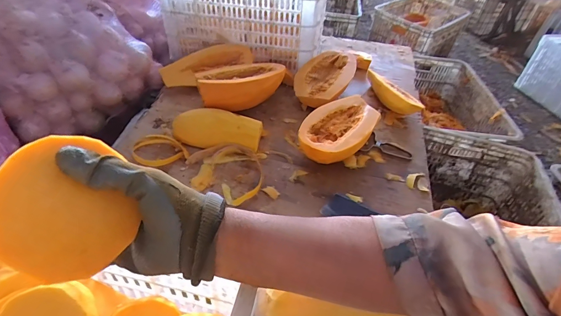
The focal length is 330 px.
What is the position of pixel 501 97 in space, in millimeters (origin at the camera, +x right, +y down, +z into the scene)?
(1155, -316, 1708)

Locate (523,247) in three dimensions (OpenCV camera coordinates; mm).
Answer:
(178, 66, 240)

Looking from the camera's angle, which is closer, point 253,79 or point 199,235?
point 199,235

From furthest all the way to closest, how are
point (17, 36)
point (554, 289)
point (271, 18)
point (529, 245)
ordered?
point (271, 18) > point (17, 36) > point (529, 245) > point (554, 289)

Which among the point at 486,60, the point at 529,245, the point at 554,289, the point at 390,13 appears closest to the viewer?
the point at 554,289

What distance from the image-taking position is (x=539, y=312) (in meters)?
0.22

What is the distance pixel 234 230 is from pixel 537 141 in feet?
5.48

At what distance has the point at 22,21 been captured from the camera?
797 millimetres

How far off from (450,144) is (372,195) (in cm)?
39.7

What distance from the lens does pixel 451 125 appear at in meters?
1.27

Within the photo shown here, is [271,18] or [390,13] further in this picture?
[390,13]

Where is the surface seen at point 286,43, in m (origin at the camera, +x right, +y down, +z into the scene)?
(0.018, -0.355, 1.012)

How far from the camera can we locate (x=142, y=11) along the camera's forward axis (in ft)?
4.01

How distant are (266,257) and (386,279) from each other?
0.10 m

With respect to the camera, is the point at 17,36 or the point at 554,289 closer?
the point at 554,289

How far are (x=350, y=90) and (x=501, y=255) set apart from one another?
2.857 ft

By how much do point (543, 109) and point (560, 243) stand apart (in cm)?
182.6

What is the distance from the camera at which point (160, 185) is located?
255mm

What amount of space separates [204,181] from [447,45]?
5.323 ft

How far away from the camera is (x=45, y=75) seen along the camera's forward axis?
2.729 feet

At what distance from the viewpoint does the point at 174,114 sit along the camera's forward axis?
0.92 metres

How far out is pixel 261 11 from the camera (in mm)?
948

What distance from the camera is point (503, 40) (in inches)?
89.04
